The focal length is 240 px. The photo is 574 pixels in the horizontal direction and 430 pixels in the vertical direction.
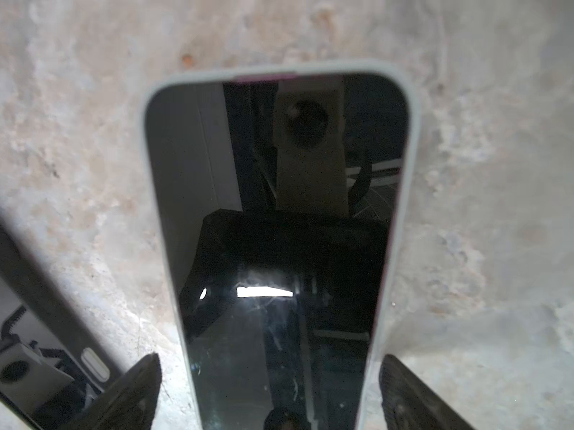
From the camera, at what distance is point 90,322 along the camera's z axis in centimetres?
10.4

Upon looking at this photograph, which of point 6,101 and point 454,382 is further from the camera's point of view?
point 454,382

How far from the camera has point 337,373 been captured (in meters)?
0.09

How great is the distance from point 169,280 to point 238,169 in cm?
5.6

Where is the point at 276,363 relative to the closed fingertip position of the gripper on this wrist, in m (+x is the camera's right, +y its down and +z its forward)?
(0.006, -0.001, 0.003)

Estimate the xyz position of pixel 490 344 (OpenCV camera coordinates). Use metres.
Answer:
(0.076, 0.046, 0.095)

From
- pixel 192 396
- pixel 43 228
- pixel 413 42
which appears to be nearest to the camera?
pixel 413 42

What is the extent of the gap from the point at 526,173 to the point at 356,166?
0.05 metres

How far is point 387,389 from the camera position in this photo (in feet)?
0.28

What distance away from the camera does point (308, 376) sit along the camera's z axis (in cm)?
9.4

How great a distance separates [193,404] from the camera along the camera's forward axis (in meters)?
0.12

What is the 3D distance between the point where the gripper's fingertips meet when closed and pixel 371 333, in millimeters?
44

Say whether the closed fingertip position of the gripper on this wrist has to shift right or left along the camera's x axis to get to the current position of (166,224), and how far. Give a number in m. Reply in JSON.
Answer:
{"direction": "left", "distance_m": 0.035}

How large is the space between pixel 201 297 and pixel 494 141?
10.2cm

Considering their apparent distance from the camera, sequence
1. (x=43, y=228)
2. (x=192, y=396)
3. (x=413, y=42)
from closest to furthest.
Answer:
(x=413, y=42) < (x=43, y=228) < (x=192, y=396)

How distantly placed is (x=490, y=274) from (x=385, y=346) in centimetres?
4.3

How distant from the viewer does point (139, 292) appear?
97mm

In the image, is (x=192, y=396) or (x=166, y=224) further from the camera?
(x=192, y=396)

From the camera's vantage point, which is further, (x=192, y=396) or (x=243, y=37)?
(x=192, y=396)

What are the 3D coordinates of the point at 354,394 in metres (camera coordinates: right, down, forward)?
(0.027, 0.068, 0.096)

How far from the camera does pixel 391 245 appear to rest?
0.277 ft

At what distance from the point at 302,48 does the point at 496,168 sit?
6.4 cm

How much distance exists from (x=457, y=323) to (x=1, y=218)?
186 mm

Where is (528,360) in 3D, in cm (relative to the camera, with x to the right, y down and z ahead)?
(9.0, 5.1, 9.6)

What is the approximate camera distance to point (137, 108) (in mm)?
75

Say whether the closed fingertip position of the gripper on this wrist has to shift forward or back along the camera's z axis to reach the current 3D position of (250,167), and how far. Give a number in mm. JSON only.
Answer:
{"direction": "back", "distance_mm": 18}

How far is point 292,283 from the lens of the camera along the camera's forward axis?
0.08 meters
